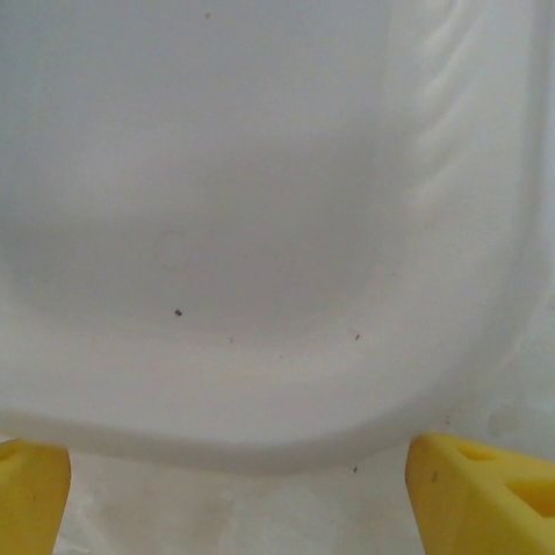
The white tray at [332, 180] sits 0.084 m from the gripper's fingertips.
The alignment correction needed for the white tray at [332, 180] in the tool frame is 0.029 m to the right and 0.041 m up.
